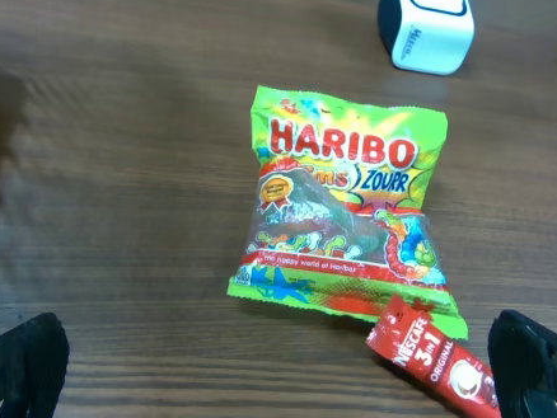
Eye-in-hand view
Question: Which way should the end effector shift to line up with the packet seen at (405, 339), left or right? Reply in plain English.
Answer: In the photo, the packet seen at (405, 339) is found to the right of the gripper.

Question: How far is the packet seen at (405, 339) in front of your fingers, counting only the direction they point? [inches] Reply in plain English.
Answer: For the fingertips to be even with the packet seen at (405, 339), the arm must advance 3.7in.

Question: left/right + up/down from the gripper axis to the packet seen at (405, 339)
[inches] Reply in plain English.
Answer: In the tool frame, pointing the fingers straight at the packet seen at (405, 339) calls for a shift of 2.6in right and 3.8in down.

